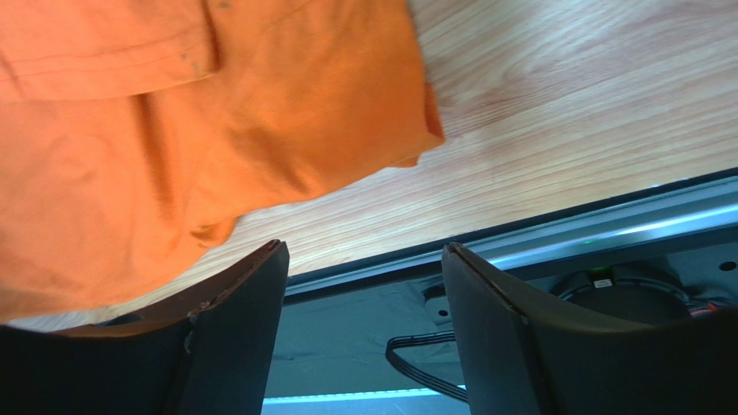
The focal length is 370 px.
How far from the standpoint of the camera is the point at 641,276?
17.6cm

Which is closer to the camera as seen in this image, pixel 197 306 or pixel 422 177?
pixel 197 306

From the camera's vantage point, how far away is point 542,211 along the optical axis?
189 millimetres

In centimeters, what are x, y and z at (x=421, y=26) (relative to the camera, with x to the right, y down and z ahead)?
(2.3, -7.4, 15.2)

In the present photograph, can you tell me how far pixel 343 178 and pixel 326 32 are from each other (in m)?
0.068

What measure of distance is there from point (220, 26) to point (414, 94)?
3.43 inches

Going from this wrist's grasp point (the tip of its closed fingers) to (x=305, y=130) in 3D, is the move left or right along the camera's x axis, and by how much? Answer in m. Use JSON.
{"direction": "left", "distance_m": 0.027}

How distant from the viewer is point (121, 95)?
182mm

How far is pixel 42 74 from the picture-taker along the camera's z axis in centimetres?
18.9

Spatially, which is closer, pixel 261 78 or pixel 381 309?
pixel 261 78

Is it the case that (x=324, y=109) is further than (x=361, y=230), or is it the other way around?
(x=361, y=230)

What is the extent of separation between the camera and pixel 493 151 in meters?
0.176

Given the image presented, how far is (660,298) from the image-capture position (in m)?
0.166

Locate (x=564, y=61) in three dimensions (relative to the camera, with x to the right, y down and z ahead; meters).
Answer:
(0.080, -0.058, 0.147)

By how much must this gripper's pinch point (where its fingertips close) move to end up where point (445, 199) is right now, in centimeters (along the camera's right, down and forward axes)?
(4.4, -2.1, 4.8)

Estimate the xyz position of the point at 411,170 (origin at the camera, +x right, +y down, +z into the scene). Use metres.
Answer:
(0.024, -0.018, 0.193)

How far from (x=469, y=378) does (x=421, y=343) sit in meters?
0.157

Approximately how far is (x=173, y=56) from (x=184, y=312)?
13.2 cm

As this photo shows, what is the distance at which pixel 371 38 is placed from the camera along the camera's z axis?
15.2cm

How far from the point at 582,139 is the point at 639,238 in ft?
0.212

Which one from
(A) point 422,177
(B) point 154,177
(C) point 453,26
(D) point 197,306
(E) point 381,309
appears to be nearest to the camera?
(D) point 197,306

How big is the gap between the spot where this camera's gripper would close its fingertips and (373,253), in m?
0.087

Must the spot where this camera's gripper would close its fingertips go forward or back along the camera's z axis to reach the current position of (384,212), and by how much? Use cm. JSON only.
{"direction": "forward", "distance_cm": 6.4}

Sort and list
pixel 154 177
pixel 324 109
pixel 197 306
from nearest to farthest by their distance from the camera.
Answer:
1. pixel 197 306
2. pixel 324 109
3. pixel 154 177

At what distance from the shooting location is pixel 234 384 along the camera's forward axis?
9.4 centimetres

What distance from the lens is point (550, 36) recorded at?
0.143 m

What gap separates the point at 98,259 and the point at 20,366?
334mm
